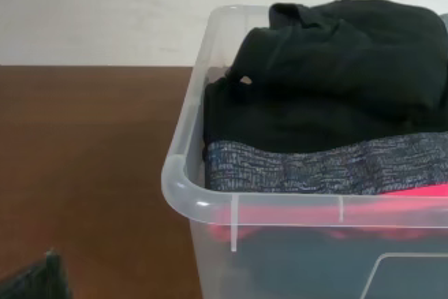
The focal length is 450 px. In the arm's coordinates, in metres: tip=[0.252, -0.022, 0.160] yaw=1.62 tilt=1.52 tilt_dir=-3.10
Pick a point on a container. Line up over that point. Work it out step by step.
Container: pixel (336, 277)
Going straight down, the gripper lands: below the picture
Gap right in the picture ≈ 0.030 m
Gap up in the picture ≈ 0.081 m
Picture right, in the arm's axes = (cos(yaw), sin(yaw)) = (cos(1.62), sin(1.62)) = (-0.049, 0.999)
Picture up, in the arm's axes = (-sin(yaw), cos(yaw)) = (-0.999, -0.049)
Move = gap right × picture right + gap up × picture up = 0.030 × (-0.049, 0.999) + 0.081 × (-0.999, -0.049) = (-0.082, 0.026) m
Target = tip + move = (0.252, -0.022) + (-0.082, 0.026) = (0.170, 0.004) m
Length of the move = √((-0.082)² + 0.026²) = 0.086 m
Lined up before the move (within 0.02 m)? 0.086 ≥ 0.02, so no
